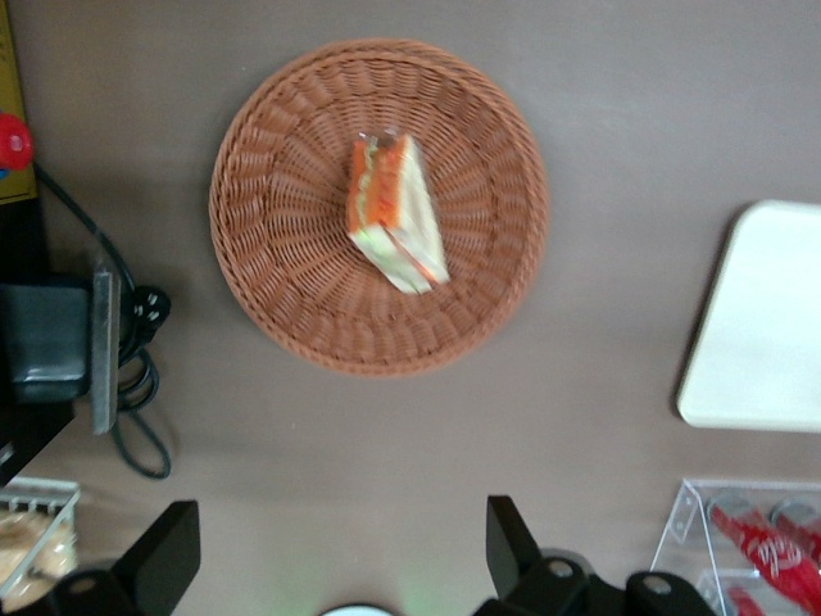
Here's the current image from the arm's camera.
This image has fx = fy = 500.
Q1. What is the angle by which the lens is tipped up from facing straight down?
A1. 20 degrees.

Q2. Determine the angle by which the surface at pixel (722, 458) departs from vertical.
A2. 90 degrees.

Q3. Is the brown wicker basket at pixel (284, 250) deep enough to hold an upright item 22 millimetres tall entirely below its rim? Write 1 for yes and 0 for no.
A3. 1

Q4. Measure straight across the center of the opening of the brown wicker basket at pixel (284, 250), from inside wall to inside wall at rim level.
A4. 276 millimetres.

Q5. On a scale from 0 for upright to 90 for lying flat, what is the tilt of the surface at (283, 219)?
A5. 83 degrees.

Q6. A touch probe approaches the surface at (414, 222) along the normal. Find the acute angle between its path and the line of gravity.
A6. 72 degrees.

